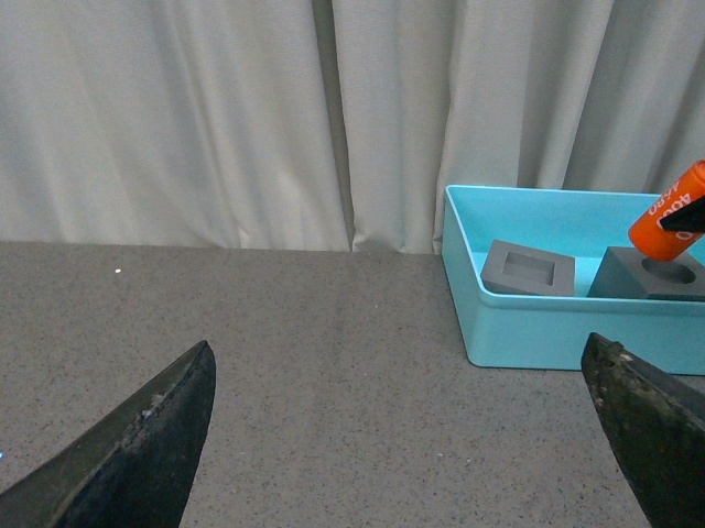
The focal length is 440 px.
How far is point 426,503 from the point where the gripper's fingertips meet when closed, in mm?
289

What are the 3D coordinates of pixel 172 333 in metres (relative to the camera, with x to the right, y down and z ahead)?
(-0.201, 0.071, 0.490)

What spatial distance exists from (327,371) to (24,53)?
1.647 feet

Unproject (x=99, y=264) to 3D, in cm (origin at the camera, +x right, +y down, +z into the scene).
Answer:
(-34.6, -0.9, 59.9)

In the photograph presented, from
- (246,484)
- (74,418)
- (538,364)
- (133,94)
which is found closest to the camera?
(246,484)

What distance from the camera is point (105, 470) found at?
63mm

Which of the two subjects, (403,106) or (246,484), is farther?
(403,106)

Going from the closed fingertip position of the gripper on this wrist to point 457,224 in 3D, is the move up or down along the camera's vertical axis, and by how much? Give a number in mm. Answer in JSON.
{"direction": "up", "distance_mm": 72}

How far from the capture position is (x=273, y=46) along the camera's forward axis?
489mm

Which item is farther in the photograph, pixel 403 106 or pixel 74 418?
pixel 403 106

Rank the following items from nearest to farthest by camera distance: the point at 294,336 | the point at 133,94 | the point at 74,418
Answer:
1. the point at 74,418
2. the point at 294,336
3. the point at 133,94

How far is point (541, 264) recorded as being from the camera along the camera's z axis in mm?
480

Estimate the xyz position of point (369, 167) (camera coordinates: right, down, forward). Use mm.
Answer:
(22, -130, 554)

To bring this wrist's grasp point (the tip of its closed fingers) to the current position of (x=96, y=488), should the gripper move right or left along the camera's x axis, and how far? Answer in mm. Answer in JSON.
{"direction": "left", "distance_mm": 46}

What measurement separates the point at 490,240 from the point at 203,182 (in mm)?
408

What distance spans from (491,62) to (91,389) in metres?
0.54

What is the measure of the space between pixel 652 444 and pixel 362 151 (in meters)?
0.50

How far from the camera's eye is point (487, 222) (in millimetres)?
614

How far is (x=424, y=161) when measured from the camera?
58.2cm

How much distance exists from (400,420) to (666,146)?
541 millimetres

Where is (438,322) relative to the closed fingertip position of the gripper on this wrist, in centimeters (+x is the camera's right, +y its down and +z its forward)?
(9.2, 4.3, 41.5)

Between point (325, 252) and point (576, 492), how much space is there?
1.374ft

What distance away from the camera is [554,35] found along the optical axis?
0.50m

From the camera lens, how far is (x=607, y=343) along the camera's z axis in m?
0.09

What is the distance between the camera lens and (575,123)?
536 millimetres

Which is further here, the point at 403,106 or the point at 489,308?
the point at 403,106

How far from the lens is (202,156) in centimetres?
57.4
